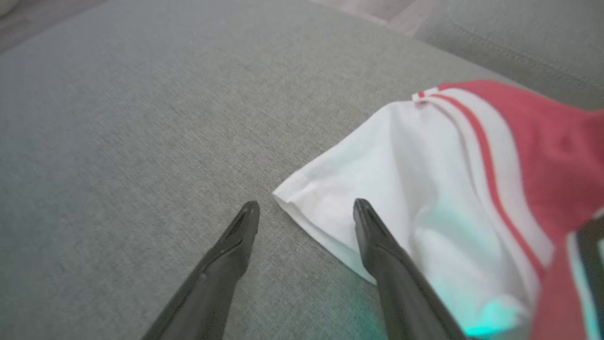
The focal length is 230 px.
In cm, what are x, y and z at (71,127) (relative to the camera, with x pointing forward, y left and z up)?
(16.0, 16.6, 4.4)

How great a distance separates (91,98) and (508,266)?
281 millimetres

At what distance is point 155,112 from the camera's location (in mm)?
160

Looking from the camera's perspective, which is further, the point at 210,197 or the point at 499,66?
the point at 499,66

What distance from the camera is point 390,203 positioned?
116mm

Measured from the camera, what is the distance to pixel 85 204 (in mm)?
129

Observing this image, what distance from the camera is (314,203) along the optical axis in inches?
4.55

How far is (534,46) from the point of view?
263 mm

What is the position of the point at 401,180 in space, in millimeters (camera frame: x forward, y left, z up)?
(121, -52, 4)

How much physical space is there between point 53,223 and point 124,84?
115 millimetres

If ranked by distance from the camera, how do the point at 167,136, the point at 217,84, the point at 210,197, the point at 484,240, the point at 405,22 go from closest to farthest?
the point at 484,240 → the point at 210,197 → the point at 167,136 → the point at 217,84 → the point at 405,22

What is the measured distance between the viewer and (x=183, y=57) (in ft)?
0.63

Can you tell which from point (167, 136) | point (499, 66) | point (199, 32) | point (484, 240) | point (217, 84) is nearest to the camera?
point (484, 240)

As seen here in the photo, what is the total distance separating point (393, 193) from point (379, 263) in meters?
0.05

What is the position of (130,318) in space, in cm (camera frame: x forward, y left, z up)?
(10.0, 7.6, -5.8)

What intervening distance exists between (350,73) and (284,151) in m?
0.09

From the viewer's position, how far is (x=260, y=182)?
12.7 centimetres

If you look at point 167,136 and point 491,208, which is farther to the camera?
point 167,136

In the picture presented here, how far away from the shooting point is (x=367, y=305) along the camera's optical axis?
0.311 ft

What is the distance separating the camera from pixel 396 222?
111mm

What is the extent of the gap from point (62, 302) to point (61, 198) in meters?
0.06

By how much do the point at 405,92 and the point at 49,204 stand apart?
237mm

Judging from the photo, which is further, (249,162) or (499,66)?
(499,66)
